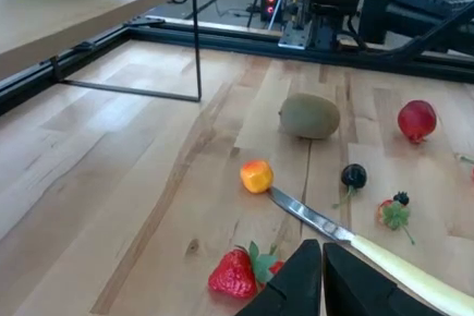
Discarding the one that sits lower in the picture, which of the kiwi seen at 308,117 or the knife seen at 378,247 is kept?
the kiwi
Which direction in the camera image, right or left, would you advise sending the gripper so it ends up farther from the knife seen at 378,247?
left
